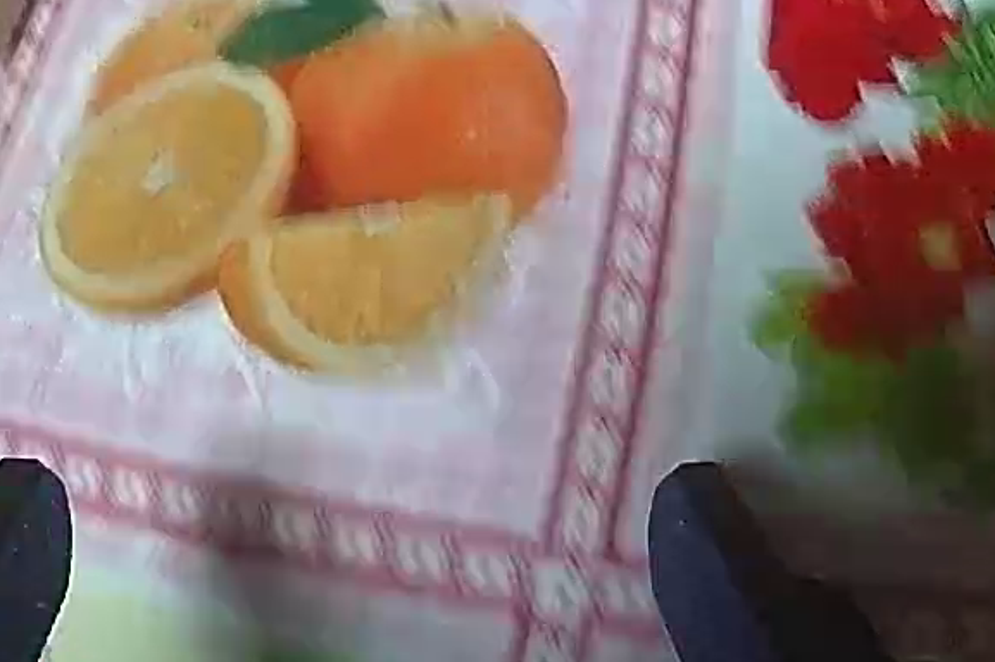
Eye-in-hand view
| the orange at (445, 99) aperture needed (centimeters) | 5 |
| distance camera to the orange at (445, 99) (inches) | 6 |
